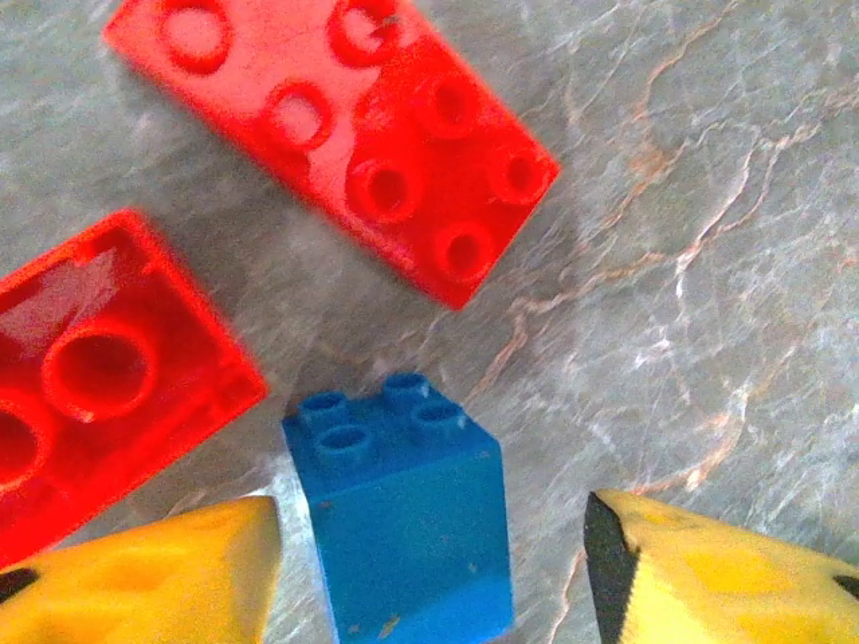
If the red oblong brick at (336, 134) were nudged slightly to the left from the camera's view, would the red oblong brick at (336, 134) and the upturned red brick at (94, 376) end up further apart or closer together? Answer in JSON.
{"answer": "closer together"}
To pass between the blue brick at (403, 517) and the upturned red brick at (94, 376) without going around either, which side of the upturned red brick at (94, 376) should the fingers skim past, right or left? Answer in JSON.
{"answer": "right"}
